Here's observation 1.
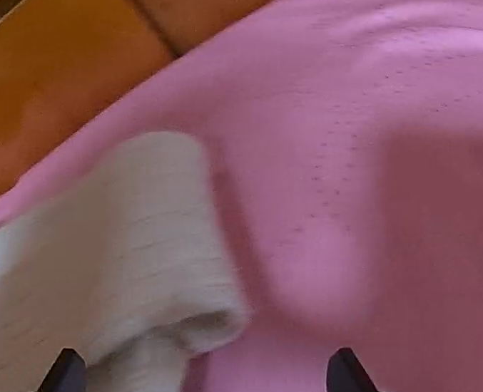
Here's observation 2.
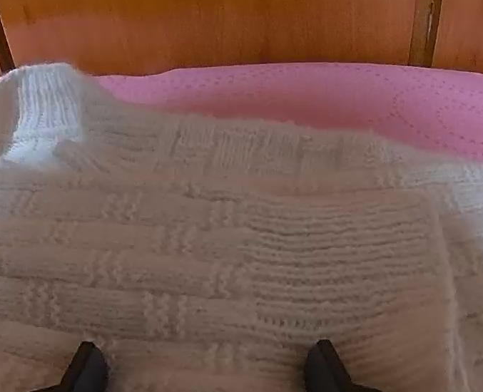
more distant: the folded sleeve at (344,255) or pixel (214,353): The folded sleeve at (344,255)
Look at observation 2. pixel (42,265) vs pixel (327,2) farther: Pixel (327,2)
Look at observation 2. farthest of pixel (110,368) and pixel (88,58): Pixel (88,58)
